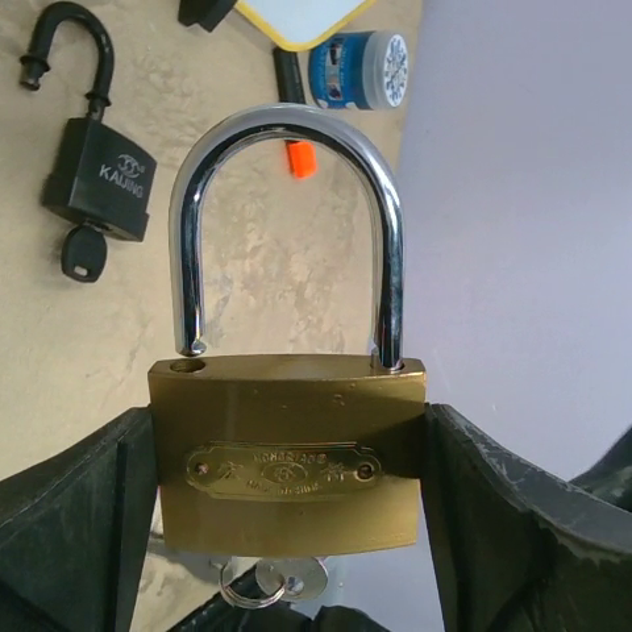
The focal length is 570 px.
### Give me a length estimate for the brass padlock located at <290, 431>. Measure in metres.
~0.11 metres

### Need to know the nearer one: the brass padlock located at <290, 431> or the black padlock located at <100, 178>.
the brass padlock

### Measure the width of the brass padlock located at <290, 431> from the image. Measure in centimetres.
~5 centimetres

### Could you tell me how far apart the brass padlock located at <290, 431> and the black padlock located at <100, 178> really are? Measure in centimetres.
~20 centimetres

